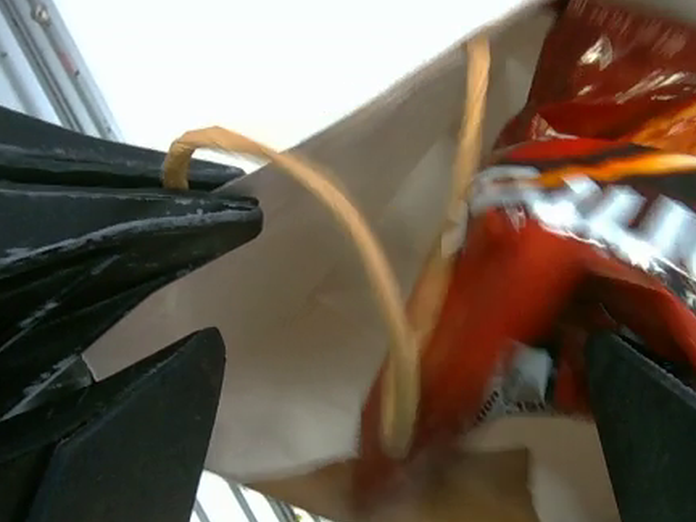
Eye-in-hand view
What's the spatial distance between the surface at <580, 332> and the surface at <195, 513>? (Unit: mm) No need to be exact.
366 millimetres

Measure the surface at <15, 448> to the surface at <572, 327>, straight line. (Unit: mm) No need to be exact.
104 millimetres

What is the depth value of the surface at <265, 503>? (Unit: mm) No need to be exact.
422 millimetres

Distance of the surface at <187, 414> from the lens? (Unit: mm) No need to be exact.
129 millimetres

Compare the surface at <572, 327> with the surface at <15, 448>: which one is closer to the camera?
The surface at <15, 448>

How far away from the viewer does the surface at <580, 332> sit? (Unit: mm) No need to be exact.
133 millimetres

